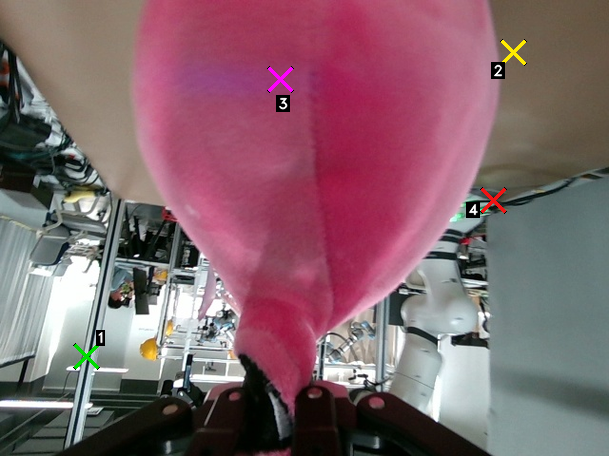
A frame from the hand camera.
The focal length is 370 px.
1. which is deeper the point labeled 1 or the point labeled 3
the point labeled 1
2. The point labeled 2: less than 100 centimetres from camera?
yes
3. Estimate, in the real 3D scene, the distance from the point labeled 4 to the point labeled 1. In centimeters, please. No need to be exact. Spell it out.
one hundred forty-five centimetres
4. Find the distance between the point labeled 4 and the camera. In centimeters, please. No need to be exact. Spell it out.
one hundred four centimetres
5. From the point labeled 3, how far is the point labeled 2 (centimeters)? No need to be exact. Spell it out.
fifty-three centimetres
